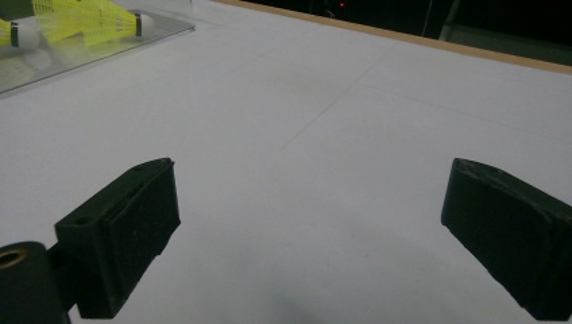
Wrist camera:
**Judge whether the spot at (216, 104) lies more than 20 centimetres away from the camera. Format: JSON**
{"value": true}

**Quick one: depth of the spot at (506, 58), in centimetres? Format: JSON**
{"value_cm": 39.1}

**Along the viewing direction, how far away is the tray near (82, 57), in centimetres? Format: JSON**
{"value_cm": 33.3}

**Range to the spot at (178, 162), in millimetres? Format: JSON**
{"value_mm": 204}

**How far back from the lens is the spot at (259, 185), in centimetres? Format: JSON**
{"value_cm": 18.9}

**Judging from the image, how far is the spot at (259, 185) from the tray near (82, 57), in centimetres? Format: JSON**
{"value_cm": 29.2}

